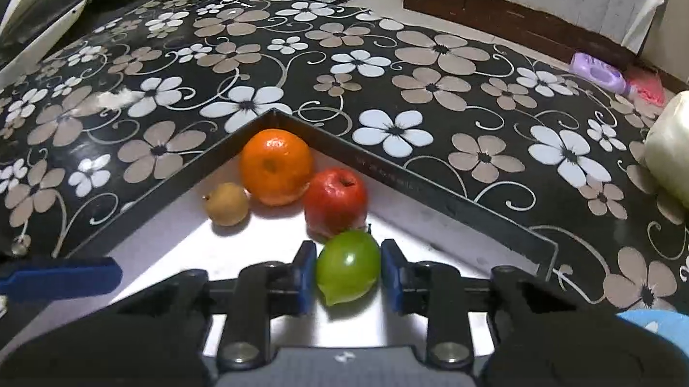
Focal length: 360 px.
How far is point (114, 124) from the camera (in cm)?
27.4
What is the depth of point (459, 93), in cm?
30.6
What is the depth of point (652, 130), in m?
0.218
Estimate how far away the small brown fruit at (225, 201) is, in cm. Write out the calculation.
Actual span ≈ 2.4 cm
Edges: (217, 185), (238, 224)
Span in the image = √((238 - 217)² + (224 - 185)²) = 44 px
Distance = focal length × actual span / span in the image = 360 × 2.4 / 44 = 19.6 cm
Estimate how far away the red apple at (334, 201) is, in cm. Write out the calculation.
Actual span ≈ 3.3 cm
Edges: (303, 208), (367, 195)
Span in the image = √((367 - 303)² + (208 - 195)²) = 65 px
Distance = focal length × actual span / span in the image = 360 × 3.3 / 65 = 18.3 cm
